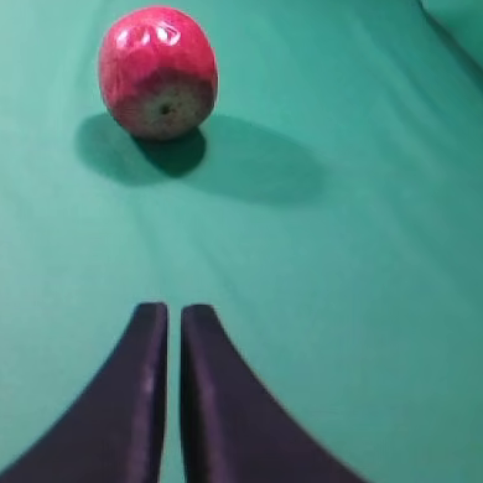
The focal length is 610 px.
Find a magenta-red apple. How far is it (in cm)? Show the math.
Position in the image: (159, 71)
Edges: (158, 6), (158, 139)
Size in pixels = 139 - 6 = 133 px
Real size ≈ 8.1 cm
Distance = focal length · real size / size in pixels = 610 · 8.1 / 133 = 37.2 cm
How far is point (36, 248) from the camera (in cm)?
32.0
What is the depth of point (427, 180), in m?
0.386
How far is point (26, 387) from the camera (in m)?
0.257
